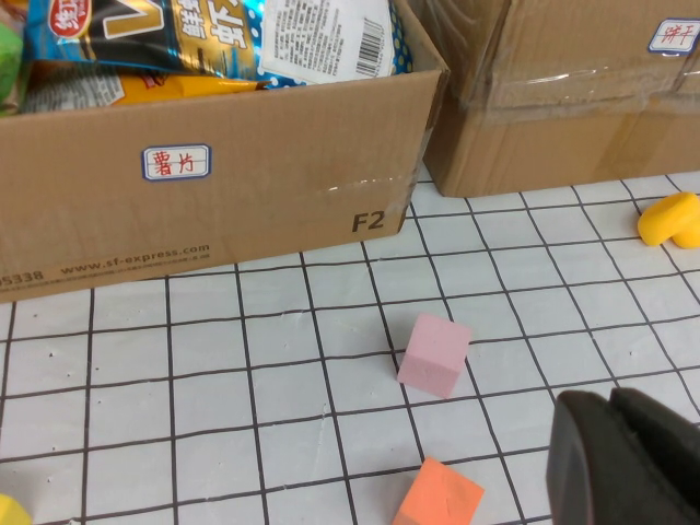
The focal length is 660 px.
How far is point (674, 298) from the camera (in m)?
0.49
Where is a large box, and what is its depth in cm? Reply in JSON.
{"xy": [572, 92], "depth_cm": 45.9}
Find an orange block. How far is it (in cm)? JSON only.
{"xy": [441, 498], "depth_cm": 34.0}
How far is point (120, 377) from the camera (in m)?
0.40
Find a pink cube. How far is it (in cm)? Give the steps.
Location: (435, 352)
Edge pixels: (424, 390), (448, 321)
Size in the image = √((448 - 424)² + (390 - 321)²) = 73 px
Physical size ≈ 4.6 cm
Depth = focal length × physical size / size in the image = 660 × 4.6 / 73 = 41.6 cm
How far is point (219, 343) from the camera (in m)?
0.42
